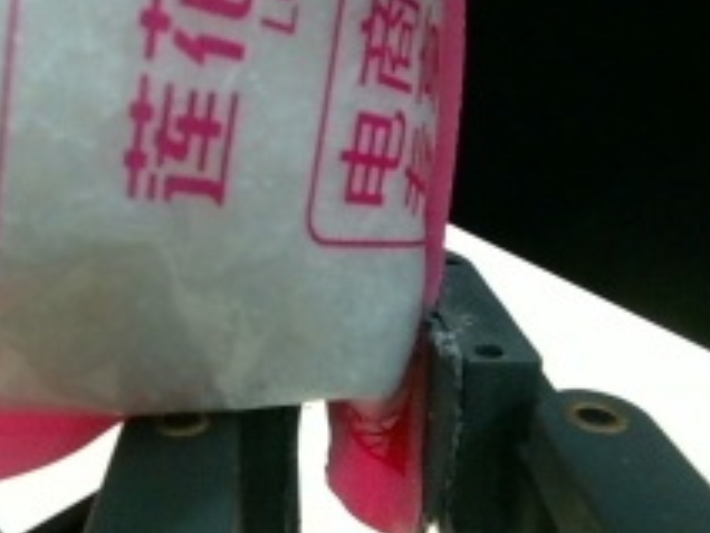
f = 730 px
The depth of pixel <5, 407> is seven centimetres.
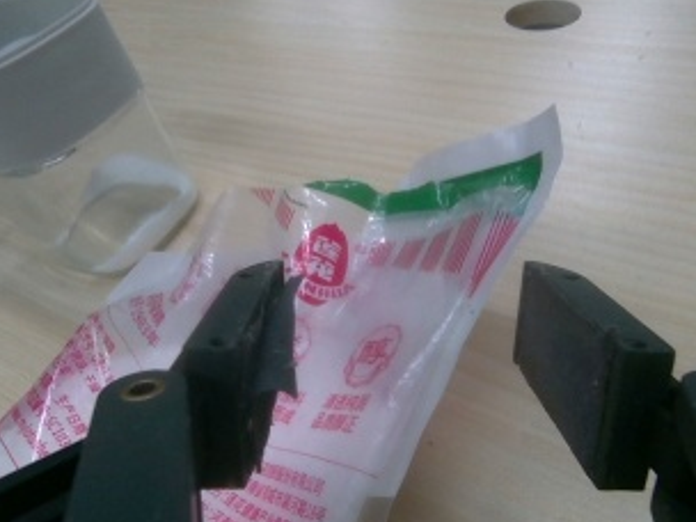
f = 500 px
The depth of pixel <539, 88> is twenty-eight centimetres.
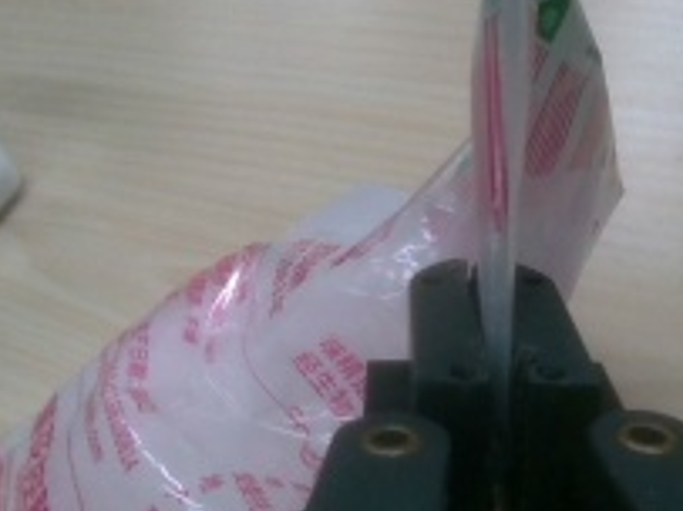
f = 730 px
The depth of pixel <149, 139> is thirty-one centimetres.
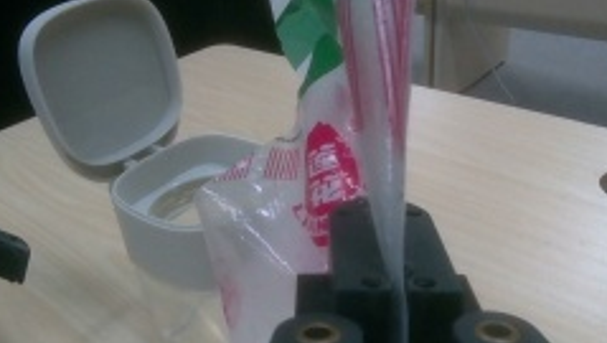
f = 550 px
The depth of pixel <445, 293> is eight centimetres.
